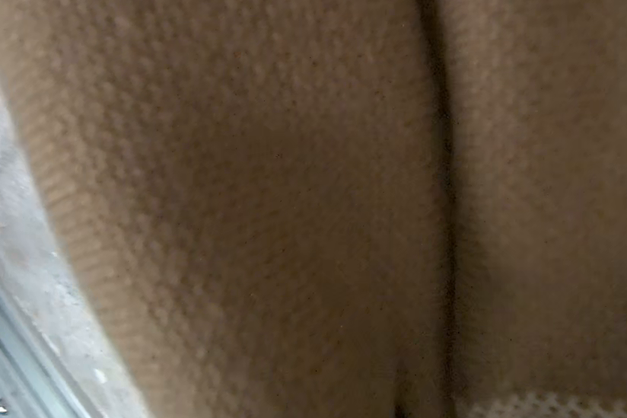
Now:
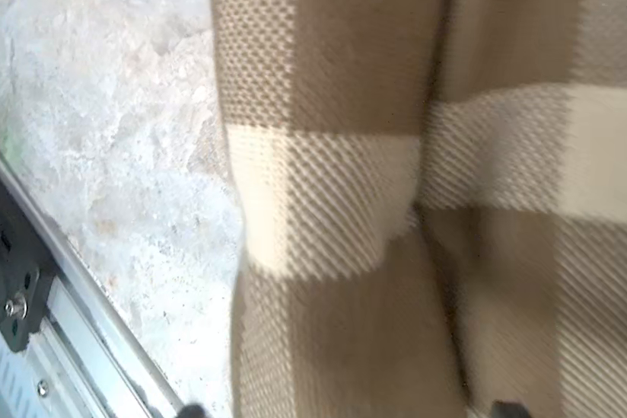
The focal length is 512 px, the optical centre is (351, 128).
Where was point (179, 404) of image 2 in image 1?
out of view
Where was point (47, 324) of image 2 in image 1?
out of view
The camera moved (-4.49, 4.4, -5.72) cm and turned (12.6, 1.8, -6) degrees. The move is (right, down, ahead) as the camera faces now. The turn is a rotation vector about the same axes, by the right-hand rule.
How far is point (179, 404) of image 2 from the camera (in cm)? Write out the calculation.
Same point in image 1: out of view, so can't triangulate
Depth by eye ≈ 25.5 cm
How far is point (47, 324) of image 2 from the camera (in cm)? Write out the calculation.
Same point in image 1: out of view, so can't triangulate
Depth by eye ≈ 32.8 cm
